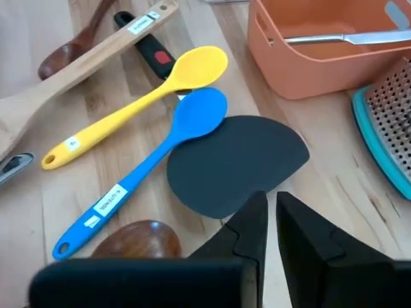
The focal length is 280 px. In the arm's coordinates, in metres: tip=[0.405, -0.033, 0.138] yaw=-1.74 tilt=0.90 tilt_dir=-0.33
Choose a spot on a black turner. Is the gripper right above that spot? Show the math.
Black turner: at (233, 165)
Spot straight below the gripper: (224, 263)
Offset right in the image ≈ 0.001 m
Offset up in the image ≈ 0.078 m
Image right, in the arm's axes = (cos(yaw), sin(yaw)) = (cos(-1.74), sin(-1.74)) = (-0.168, -0.986)
Image up, in the arm's axes = (-sin(yaw), cos(yaw)) = (0.986, -0.168)
Move = offset right · image right + offset up · image up = 0.001 · (-0.168, -0.986) + 0.078 · (0.986, -0.168) = (0.077, -0.014) m
Target = tip + move = (0.405, -0.033) + (0.077, -0.014) = (0.482, -0.047) m
Length of the move = √(0.077² + (-0.014)²) = 0.078 m
Lined up (within 0.02 m)? 0.078 ≥ 0.02, so no
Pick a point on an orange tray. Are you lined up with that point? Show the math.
Orange tray: at (331, 47)
Spot straight below the gripper: (224, 263)
Offset right in the image ≈ 0.127 m
Offset up in the image ≈ 0.267 m
Image right, in the arm's axes = (cos(yaw), sin(yaw)) = (cos(-1.74), sin(-1.74)) = (-0.168, -0.986)
Image up, in the arm's axes = (-sin(yaw), cos(yaw)) = (0.986, -0.168)
Move = offset right · image right + offset up · image up = 0.127 · (-0.168, -0.986) + 0.267 · (0.986, -0.168) = (0.242, -0.170) m
Target = tip + move = (0.405, -0.033) + (0.242, -0.170) = (0.647, -0.203) m
Length of the move = √(0.242² + (-0.170)²) = 0.296 m
Lined up (within 0.02 m)? 0.296 ≥ 0.02, so no
